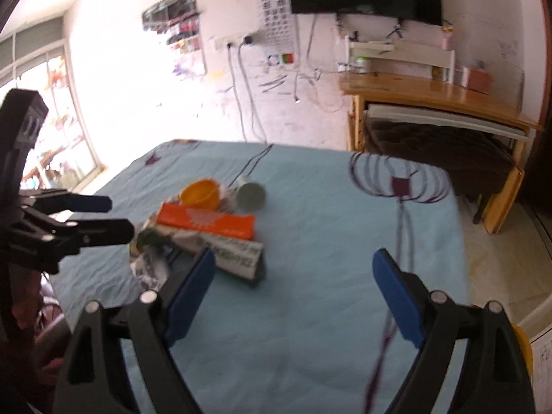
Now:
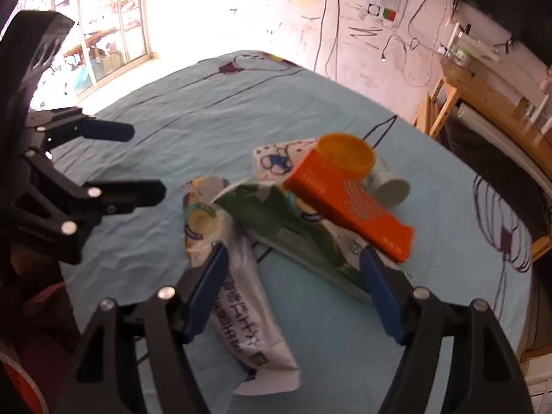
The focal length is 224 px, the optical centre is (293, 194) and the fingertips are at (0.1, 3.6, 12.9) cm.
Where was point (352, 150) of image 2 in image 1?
[203, 187]
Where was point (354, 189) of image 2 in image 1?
[198, 211]
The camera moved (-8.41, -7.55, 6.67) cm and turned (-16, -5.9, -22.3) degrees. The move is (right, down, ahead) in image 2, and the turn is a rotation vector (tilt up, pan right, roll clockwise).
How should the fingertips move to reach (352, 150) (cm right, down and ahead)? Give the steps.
In image 1: (203, 187)
Lens distortion: too large to triangulate
Depth by eye ≈ 14.8 cm
Right of the camera ≈ 4.1 cm
Down from the camera ≈ -3.0 cm
From the fingertips = (right, down, depth) - fingertips = (4.1, -3.0, 14.8) - (0.1, 3.6, 12.9) = (4.0, -6.6, 1.9) cm
Would the fingertips close on that exact spot? no
